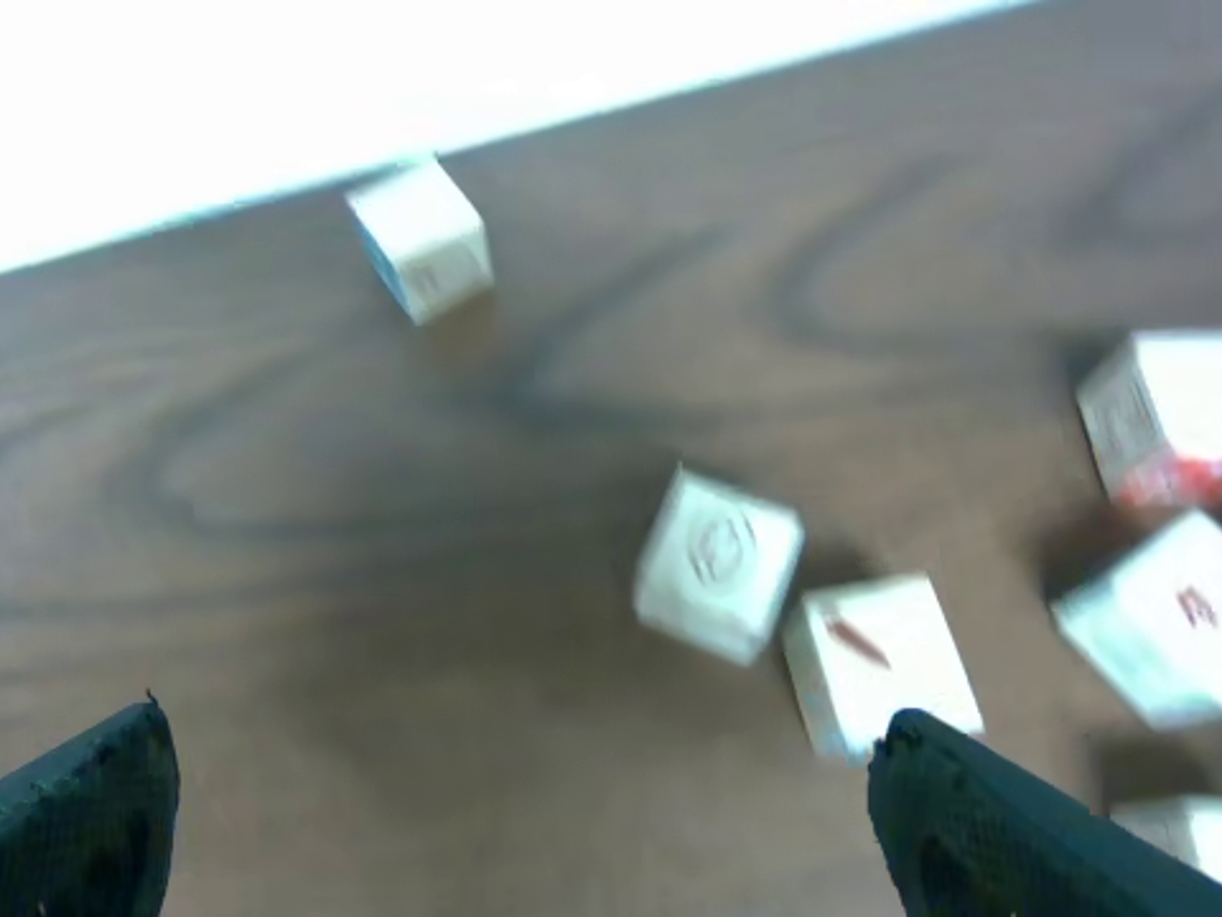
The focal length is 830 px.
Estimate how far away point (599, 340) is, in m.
0.260
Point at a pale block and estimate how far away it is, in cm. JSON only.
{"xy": [871, 658], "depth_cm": 18.3}
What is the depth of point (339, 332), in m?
0.269
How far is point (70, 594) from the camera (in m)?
0.236
